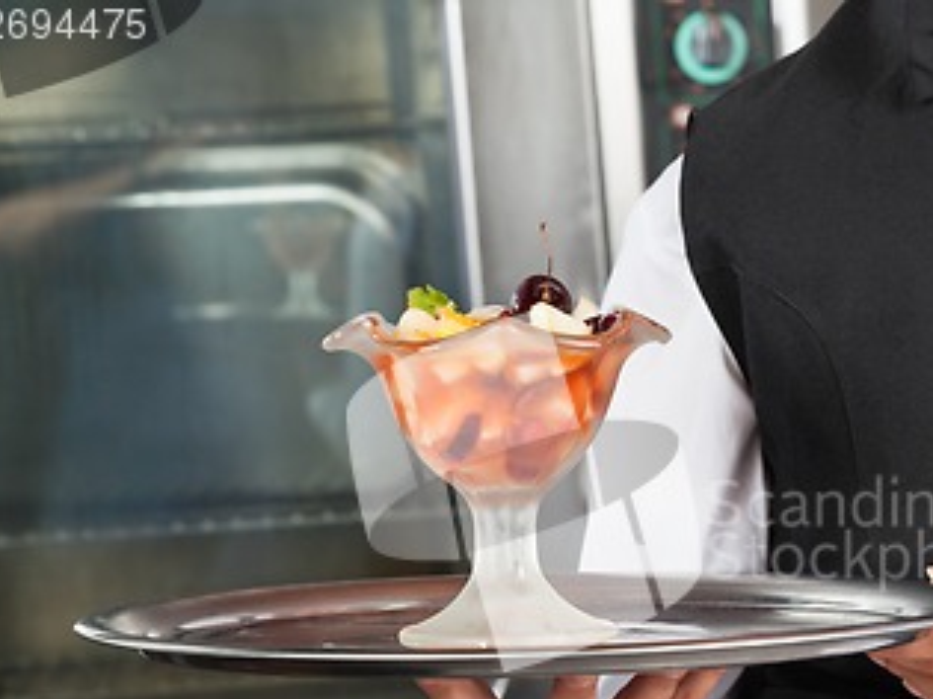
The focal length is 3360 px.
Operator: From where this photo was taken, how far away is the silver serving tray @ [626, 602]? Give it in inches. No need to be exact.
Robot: 60 in
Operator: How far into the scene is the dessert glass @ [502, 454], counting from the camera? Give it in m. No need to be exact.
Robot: 1.47 m
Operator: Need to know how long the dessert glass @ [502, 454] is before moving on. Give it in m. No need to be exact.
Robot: 0.14 m
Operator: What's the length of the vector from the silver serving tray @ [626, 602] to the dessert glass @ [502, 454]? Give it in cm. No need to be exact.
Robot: 10 cm
